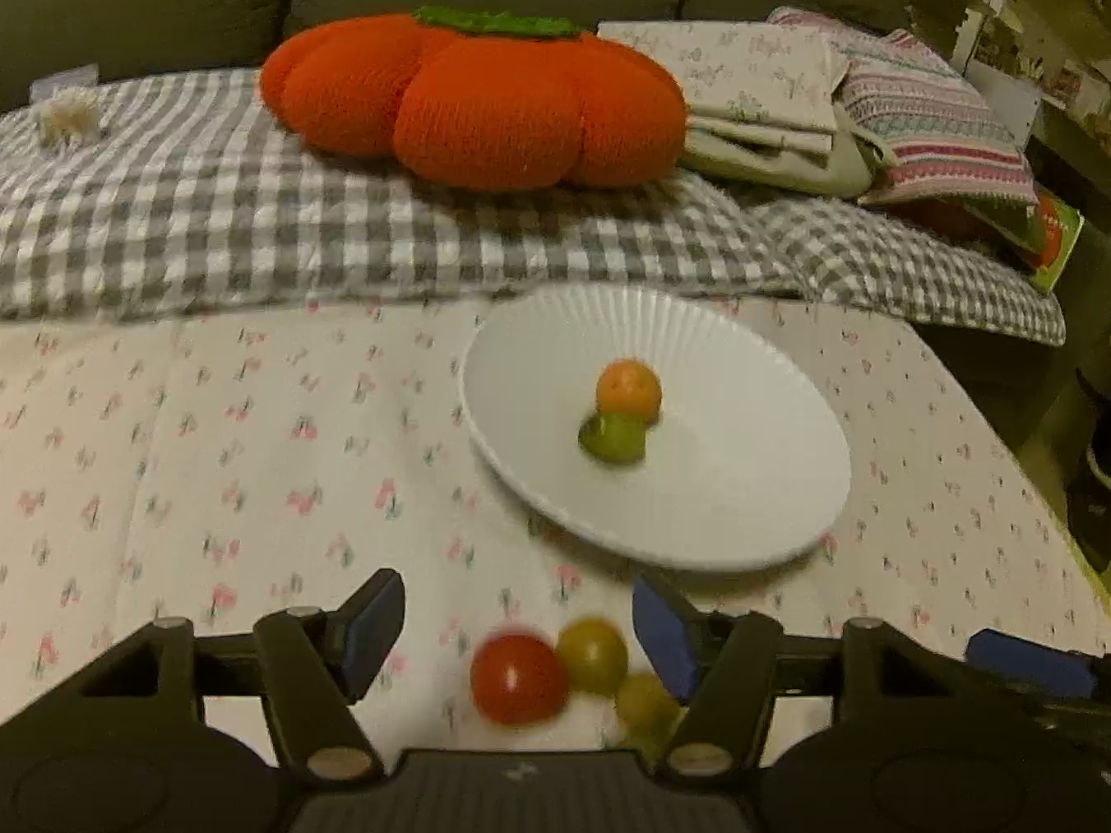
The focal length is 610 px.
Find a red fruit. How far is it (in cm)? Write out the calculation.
Position in the image: (517, 677)
Edge pixels: (469, 683), (568, 674)
Span in pixels = sqrt((568 - 469)^2 + (683 - 674)^2) = 99 px
Actual span: about 3.6 cm
Distance = focal length * actual span / span in pixels = 610 * 3.6 / 99 = 22.2 cm
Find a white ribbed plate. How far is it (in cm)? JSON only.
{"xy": [733, 495], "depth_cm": 30.3}
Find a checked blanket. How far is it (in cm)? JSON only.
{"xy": [199, 215], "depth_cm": 35.0}
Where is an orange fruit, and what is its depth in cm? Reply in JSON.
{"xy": [628, 388], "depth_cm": 32.3}
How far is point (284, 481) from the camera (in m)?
0.281
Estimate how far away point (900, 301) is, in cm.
51.8
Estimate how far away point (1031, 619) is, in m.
0.274
